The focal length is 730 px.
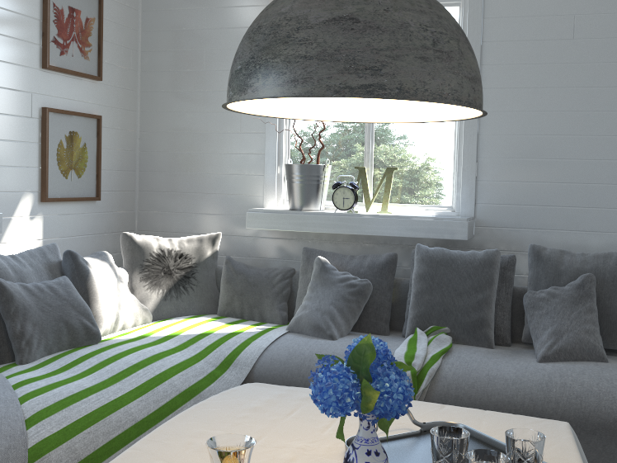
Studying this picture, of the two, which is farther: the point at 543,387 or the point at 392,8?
the point at 543,387

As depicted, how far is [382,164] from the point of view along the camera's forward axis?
496cm

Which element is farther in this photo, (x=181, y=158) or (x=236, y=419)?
(x=181, y=158)

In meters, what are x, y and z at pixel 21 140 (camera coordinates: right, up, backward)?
(-1.69, 0.54, -4.39)

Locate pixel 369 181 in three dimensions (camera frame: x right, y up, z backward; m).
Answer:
(0.42, 0.34, -4.98)

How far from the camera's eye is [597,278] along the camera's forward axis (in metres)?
4.01

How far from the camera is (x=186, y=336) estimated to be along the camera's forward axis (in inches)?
162

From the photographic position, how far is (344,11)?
1.42 metres

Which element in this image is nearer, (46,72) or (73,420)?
(73,420)

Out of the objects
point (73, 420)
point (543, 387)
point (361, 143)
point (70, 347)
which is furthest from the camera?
point (361, 143)

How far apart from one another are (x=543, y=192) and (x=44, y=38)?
3.22m

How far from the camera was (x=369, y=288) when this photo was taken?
4.35 metres

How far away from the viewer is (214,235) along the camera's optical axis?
4.92 meters

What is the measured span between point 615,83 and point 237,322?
274 cm

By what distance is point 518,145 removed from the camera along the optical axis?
4.58 meters

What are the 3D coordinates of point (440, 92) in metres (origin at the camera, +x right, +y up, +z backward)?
(0.26, 0.27, -1.42)

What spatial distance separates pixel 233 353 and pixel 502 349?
1.48 meters

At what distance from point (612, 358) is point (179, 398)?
225cm

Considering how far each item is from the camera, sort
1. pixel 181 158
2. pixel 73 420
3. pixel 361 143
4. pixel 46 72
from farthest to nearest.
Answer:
pixel 181 158
pixel 361 143
pixel 46 72
pixel 73 420

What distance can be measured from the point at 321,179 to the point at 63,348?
196 cm

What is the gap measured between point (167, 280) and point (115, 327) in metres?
0.60

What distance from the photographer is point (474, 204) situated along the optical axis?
468cm

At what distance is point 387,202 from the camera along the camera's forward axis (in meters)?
4.79
